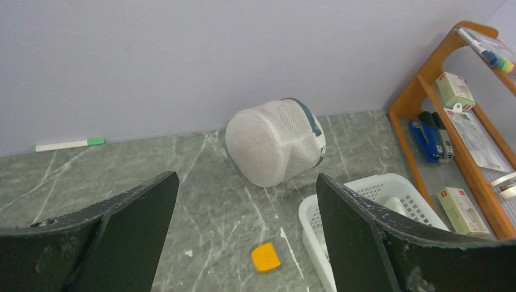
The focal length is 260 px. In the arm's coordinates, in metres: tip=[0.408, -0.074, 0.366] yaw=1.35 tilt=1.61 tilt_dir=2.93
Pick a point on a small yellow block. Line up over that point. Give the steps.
Small yellow block: at (264, 255)
Spot straight below the gripper: below the picture
Offset right in the picture: about 0.081 m
Offset up in the picture: about 0.074 m
Picture right, in the arm's axes = (cos(yaw), sin(yaw)) = (cos(1.35), sin(1.35)) = (0.219, 0.976)
Picture up, in the arm's axes = (-sin(yaw), cos(yaw)) = (-0.976, 0.219)
Move = offset right * picture right + offset up * picture up = 0.081 * (0.219, 0.976) + 0.074 * (-0.976, 0.219) = (-0.054, 0.095) m
New position = tip + move = (0.408, -0.074) + (-0.054, 0.095) = (0.354, 0.021) m
Distance to move = sqrt((-0.054)^2 + 0.095^2) = 0.109 m
Lined up to begin with (within 0.02 m)? 0.109 >= 0.02, so no
